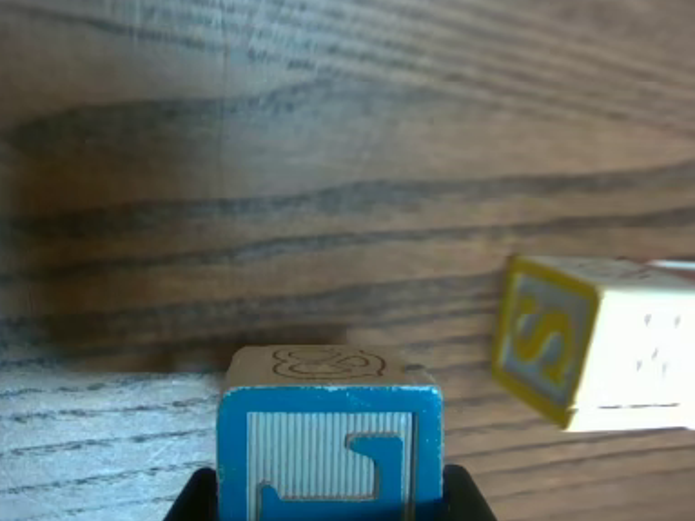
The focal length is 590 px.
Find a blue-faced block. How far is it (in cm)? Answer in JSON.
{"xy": [331, 409], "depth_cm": 7.5}
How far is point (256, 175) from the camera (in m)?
0.11
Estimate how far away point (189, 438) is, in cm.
12.4
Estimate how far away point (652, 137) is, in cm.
13.4
